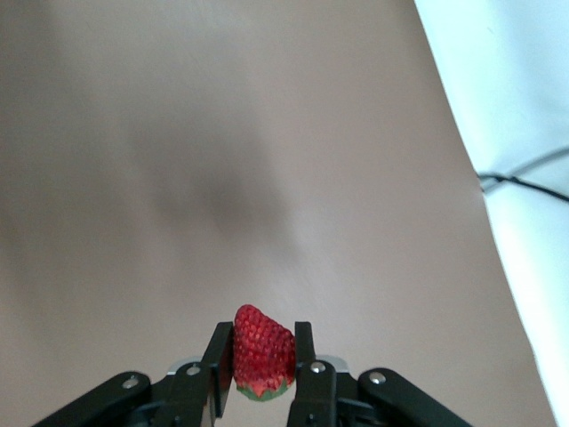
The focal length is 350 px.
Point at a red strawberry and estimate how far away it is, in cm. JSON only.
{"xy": [263, 344], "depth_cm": 13.9}
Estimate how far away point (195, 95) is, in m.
0.350
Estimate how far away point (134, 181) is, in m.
0.344
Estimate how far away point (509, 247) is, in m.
0.351
